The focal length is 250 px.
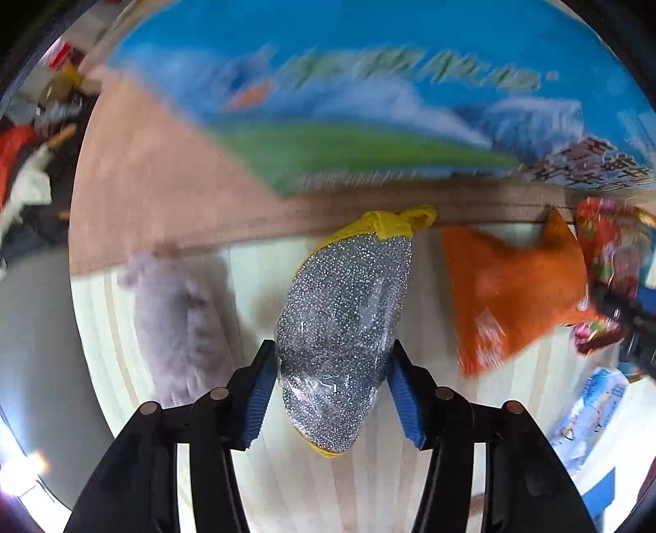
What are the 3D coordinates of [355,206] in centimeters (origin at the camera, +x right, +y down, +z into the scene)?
(1.4, -3.8, 12.6)

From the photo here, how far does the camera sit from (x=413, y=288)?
0.126 meters

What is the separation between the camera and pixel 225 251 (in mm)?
135

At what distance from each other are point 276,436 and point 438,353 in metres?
0.114

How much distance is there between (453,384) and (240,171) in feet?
0.582

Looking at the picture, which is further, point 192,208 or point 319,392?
point 192,208

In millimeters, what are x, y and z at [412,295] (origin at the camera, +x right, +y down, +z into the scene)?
(43, 8, 126)

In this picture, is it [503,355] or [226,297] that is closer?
[503,355]

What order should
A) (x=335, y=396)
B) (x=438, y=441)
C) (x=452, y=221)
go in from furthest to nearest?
(x=452, y=221)
(x=335, y=396)
(x=438, y=441)

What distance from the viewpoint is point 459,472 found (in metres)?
0.041

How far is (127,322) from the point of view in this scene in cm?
14.6

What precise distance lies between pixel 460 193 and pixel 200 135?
167 mm

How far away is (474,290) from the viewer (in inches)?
4.00

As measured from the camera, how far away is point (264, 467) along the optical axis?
142 mm

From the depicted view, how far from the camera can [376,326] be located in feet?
0.299

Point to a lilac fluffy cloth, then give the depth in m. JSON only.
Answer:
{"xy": [176, 320], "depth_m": 0.117}

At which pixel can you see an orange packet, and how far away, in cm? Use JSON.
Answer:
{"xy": [512, 295], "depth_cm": 9.6}

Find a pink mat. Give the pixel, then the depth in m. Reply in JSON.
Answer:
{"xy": [156, 184], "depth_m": 0.138}

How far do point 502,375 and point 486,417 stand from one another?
8.8cm

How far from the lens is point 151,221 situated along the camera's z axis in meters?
0.139
